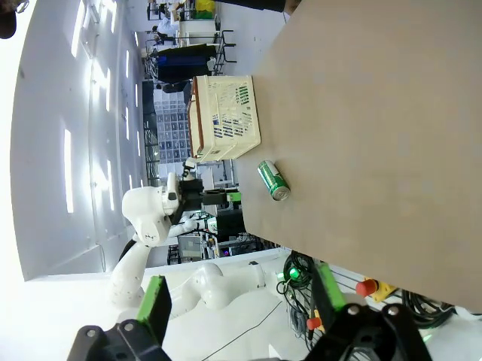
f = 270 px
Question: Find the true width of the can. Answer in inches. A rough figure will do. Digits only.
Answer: 2

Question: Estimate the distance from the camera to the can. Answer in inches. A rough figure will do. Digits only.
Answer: 29

